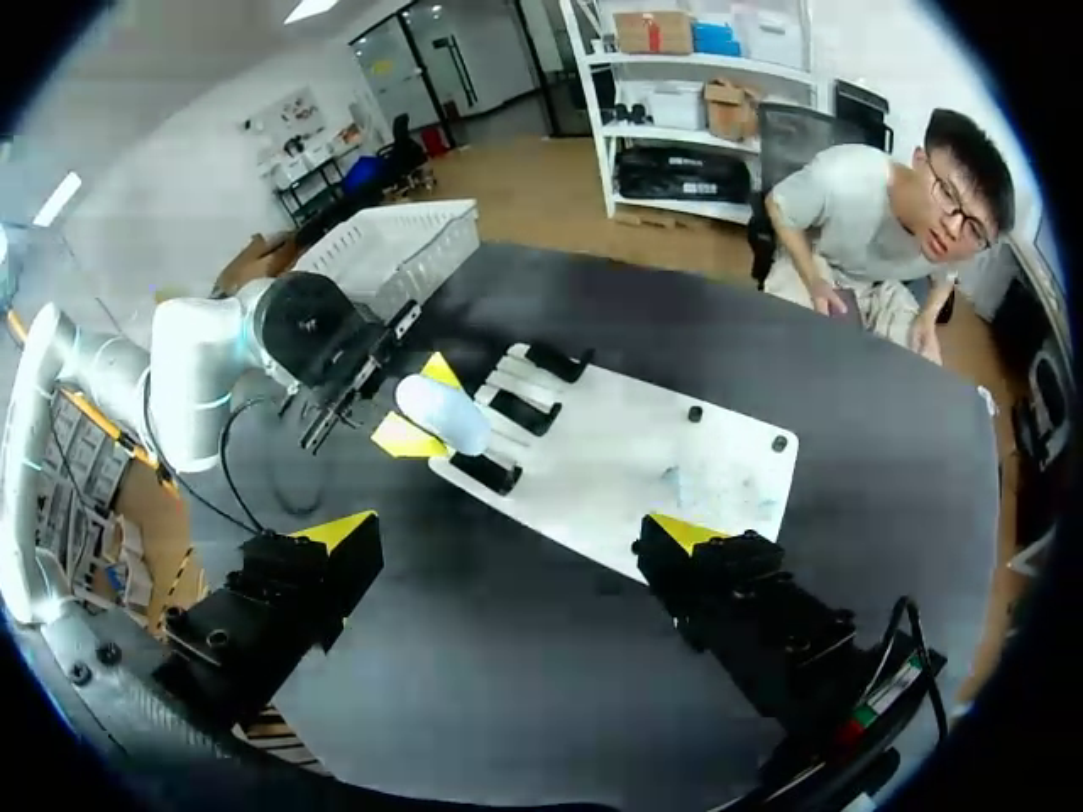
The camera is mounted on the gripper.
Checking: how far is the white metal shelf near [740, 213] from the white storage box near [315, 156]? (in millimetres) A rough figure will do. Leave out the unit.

4059

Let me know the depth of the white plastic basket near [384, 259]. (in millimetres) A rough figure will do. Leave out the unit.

622

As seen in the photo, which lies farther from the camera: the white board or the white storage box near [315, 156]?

white storage box

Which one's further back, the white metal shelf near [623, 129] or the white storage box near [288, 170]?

white storage box

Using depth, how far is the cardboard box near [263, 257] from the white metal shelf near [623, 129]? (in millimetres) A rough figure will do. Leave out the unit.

2747

